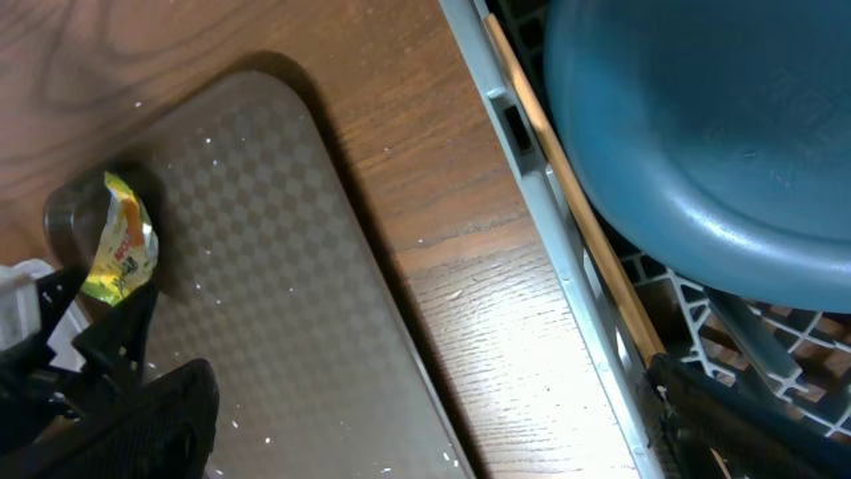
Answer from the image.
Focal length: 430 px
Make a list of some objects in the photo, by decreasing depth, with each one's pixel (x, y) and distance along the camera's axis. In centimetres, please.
1. wooden stick: [640, 326]; 19.4 cm
2. dish rack: [584, 301]; 15.9 cm
3. blue plastic bowl: [714, 136]; 13.3 cm

